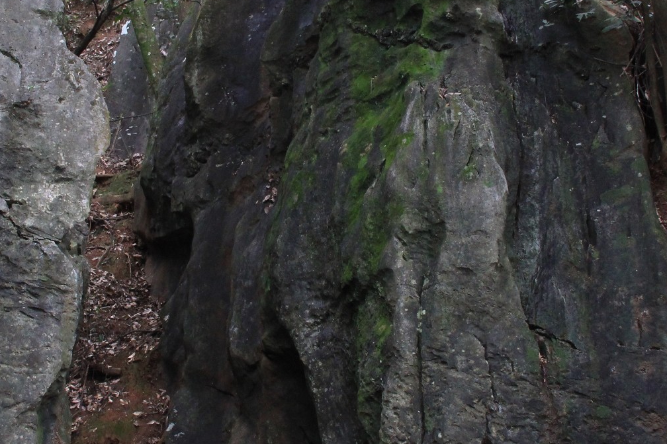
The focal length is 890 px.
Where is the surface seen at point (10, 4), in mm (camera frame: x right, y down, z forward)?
(-2619, -1771, 6997)

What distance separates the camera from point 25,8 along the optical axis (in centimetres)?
703

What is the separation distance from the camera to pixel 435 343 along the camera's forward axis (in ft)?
19.5

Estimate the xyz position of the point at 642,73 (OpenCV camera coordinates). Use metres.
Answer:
(2.60, -1.26, 7.59)

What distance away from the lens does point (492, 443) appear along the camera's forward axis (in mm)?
5860

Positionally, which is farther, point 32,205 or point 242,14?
point 242,14

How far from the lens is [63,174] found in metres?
6.50

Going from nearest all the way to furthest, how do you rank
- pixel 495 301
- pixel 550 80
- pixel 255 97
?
1. pixel 495 301
2. pixel 550 80
3. pixel 255 97

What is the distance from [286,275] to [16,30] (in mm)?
2908

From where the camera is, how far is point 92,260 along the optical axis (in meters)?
10.3

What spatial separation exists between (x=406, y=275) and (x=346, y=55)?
8.12ft

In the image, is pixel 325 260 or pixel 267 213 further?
pixel 267 213

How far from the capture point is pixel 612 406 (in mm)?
6288

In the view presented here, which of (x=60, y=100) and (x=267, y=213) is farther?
(x=267, y=213)

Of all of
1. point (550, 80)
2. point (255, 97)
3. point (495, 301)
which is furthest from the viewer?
point (255, 97)

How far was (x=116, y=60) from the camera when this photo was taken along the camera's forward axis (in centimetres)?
1378

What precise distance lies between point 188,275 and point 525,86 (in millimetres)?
3674

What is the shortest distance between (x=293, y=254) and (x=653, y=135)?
10.5 feet

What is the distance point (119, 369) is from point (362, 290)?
338 cm

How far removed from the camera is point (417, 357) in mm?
5950

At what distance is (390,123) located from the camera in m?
6.96

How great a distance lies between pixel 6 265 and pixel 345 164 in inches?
107

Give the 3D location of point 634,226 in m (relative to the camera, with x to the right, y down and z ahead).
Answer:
(2.29, 0.03, 6.90)
